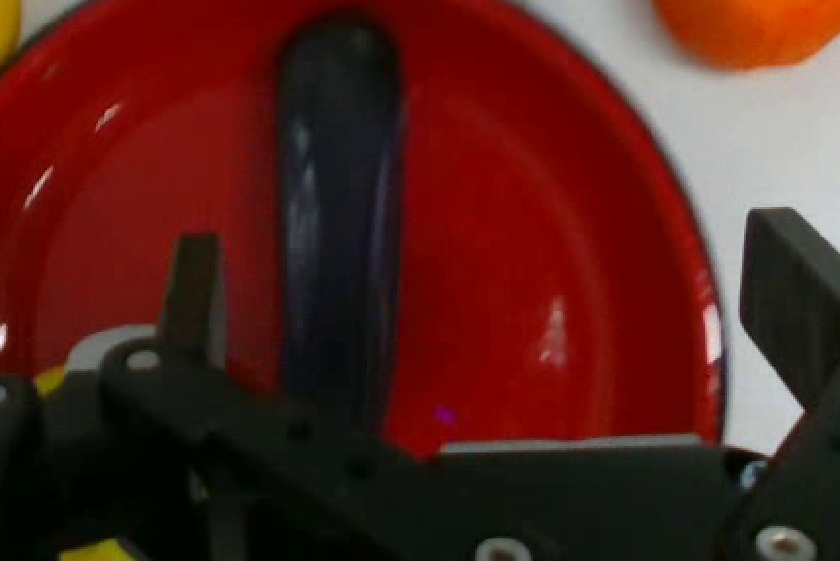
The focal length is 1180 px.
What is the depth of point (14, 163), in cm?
36.8
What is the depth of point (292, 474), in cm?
10.8
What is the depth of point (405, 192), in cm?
35.3
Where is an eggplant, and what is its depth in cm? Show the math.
Pixel: (340, 182)
Opposite edges: (280, 222), (399, 222)
Span in the image = 399 − 280 = 119 px
True span ≈ 3.5 cm
Depth = focal length × true span / span in the image = 1180 × 3.5 / 119 = 34.7 cm
